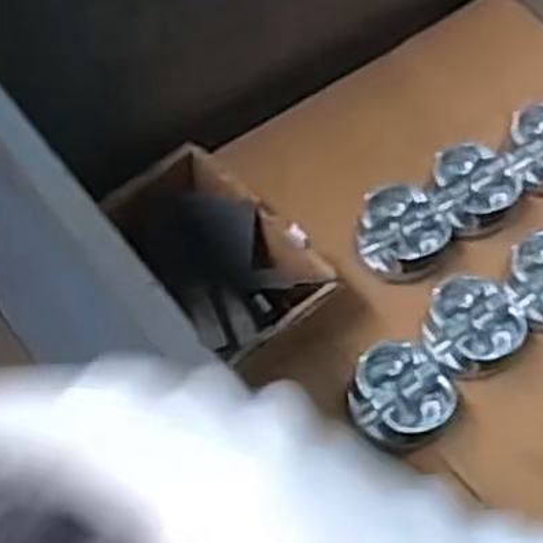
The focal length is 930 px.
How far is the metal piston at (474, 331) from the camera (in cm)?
84.8
